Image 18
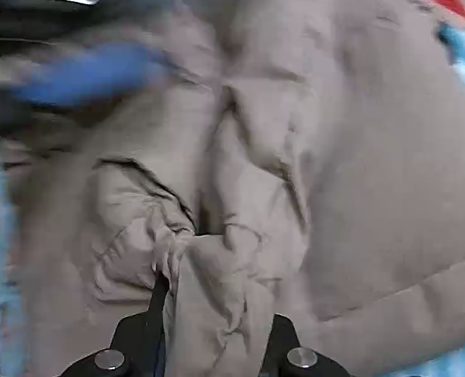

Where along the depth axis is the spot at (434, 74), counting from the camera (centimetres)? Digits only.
17.6
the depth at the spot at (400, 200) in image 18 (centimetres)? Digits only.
16.7
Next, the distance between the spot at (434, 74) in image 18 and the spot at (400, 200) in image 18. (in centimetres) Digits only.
7.1
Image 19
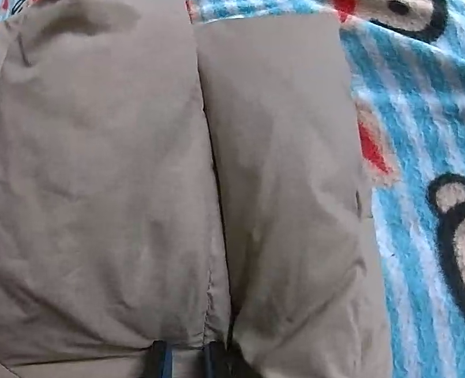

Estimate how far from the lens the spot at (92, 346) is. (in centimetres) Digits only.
12.2
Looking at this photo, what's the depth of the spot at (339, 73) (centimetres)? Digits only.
15.9
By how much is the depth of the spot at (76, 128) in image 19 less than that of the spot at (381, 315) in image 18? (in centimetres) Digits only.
2.7
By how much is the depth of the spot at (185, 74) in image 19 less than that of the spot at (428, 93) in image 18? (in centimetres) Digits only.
2.6
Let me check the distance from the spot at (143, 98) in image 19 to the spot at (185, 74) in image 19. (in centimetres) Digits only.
2.1
